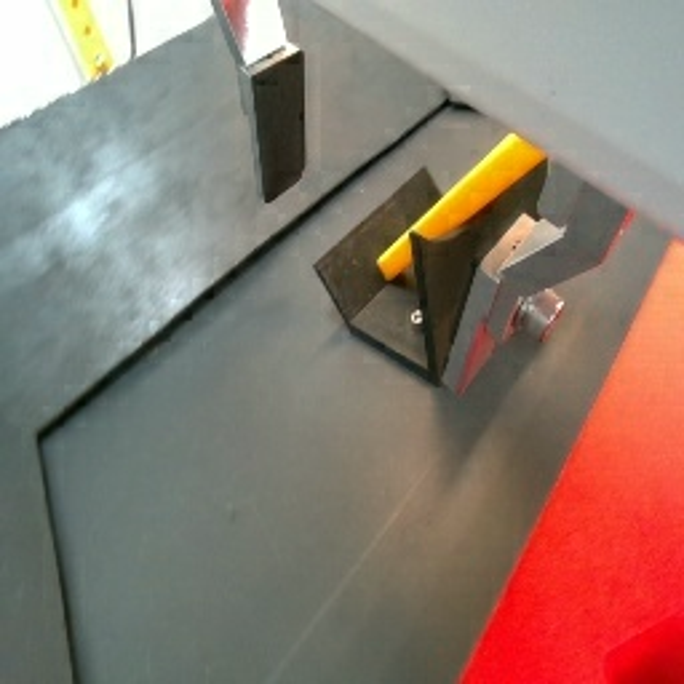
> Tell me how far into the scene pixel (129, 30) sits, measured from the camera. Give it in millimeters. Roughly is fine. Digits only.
500
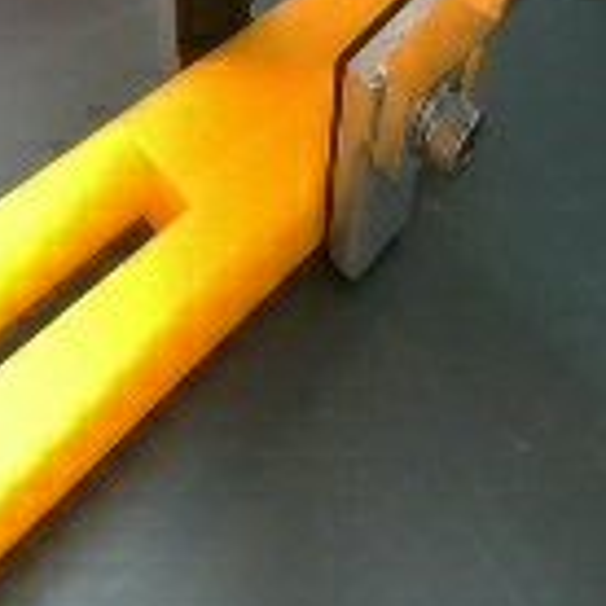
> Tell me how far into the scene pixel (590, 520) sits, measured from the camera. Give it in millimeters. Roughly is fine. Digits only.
125
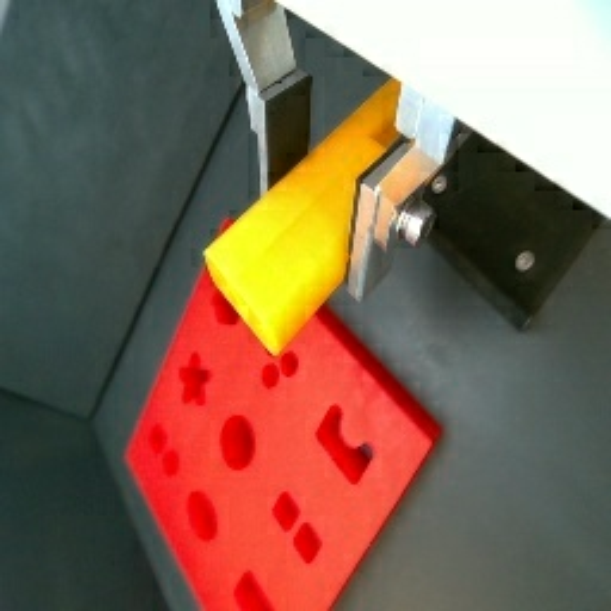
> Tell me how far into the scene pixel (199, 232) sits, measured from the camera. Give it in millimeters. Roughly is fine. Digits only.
433
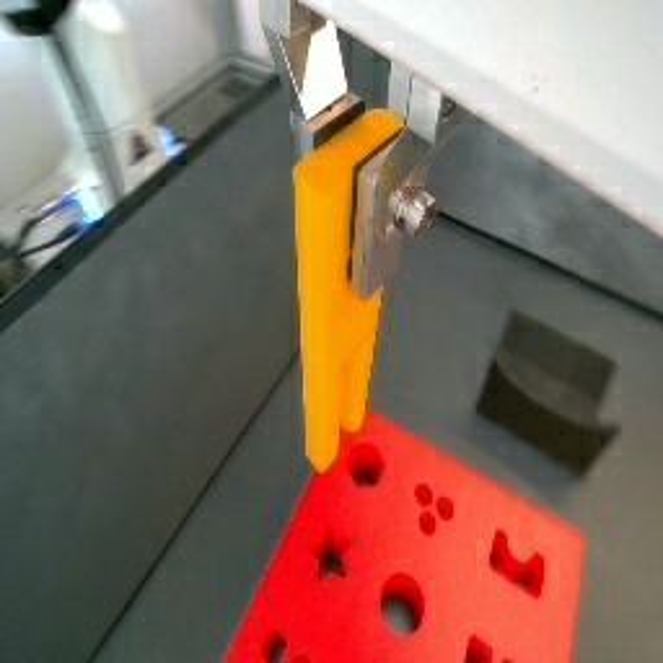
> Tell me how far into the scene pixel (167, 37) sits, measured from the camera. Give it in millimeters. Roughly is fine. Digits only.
878
